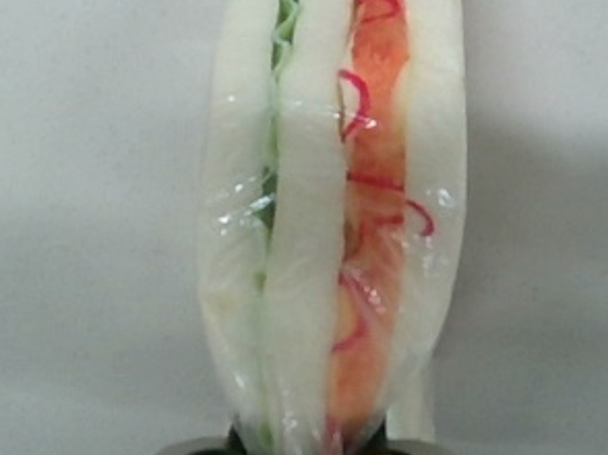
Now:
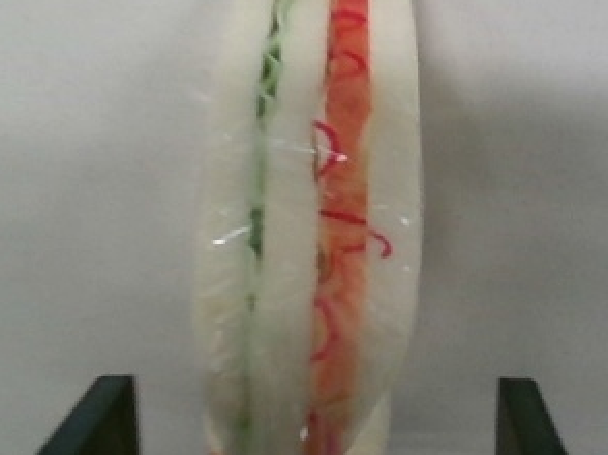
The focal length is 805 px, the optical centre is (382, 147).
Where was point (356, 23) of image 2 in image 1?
moved
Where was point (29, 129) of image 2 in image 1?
[96, 201]
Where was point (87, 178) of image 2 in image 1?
[154, 251]
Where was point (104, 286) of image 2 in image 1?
[168, 361]
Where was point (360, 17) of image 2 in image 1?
moved
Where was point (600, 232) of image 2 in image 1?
out of view
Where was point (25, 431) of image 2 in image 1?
out of view
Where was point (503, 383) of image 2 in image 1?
on the gripper
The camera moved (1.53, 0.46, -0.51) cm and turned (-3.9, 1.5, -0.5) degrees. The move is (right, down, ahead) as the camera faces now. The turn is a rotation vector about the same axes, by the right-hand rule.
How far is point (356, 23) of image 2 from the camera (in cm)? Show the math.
Same point in image 1: it moved, so can't triangulate
Depth: about 19.9 cm
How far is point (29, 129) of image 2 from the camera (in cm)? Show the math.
Same point in image 1: (96, 201)
Lens distortion: small
Corrected for the turn = (96, 201) rotated by (3.9, -1.5, 0.5) degrees = (72, 144)
Shift in x = 72 - 29 = 43 px
Pixels from centre = 72 - 382 = -310 px
Depth = (focal length * move right - pixels from centre * move ahead) / shift = (805 * 1.53 - (-310) * (-0.51)) / 43 = (1231.65 - 158.1) / 43 = 1073.55 / 43 = 25.0 cm
